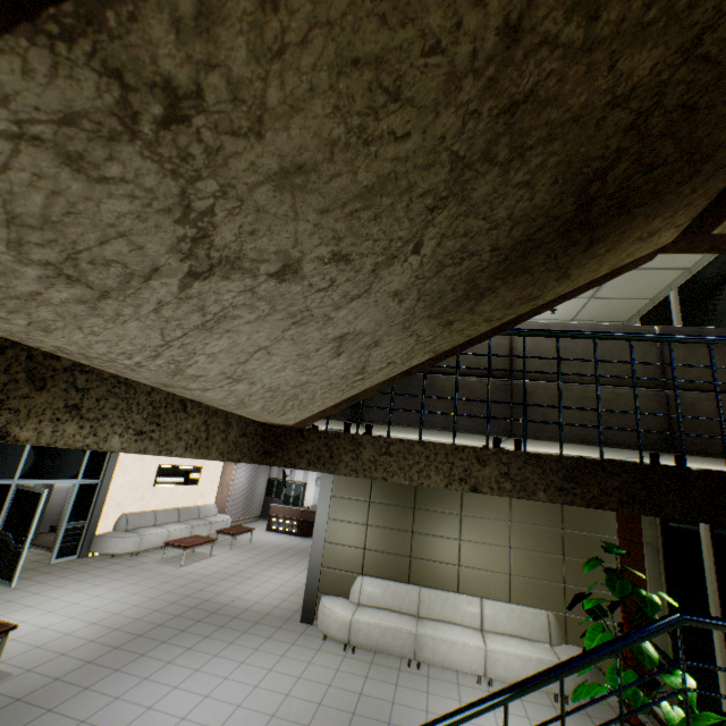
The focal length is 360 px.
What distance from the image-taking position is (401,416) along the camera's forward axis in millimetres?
2955

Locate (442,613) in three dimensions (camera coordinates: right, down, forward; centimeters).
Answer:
(157, 492, 714)

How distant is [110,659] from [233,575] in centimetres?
478

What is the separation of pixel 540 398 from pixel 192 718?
5796 mm

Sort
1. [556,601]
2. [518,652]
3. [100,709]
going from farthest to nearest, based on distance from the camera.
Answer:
[556,601] > [518,652] > [100,709]

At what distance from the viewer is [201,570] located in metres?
10.3

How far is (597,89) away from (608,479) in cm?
212

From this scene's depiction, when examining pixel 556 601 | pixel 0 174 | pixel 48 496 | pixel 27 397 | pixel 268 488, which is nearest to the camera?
pixel 0 174

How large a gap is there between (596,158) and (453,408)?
1.94 meters

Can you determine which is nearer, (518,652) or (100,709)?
(100,709)

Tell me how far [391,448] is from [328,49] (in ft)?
7.34

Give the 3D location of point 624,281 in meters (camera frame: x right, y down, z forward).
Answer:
(4.38, -1.36, 6.09)

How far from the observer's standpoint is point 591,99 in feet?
3.41

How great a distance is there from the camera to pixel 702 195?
78.9 inches

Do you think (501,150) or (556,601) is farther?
(556,601)

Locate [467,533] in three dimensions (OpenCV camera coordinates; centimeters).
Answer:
(223, 362, 770)

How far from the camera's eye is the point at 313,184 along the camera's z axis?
907mm

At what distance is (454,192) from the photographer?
3.76 ft

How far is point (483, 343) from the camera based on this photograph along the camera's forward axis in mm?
3029

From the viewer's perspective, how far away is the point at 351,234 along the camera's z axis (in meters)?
1.12

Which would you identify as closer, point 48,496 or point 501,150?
point 501,150

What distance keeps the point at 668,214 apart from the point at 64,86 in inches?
105

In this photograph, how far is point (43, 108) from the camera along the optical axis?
577 mm
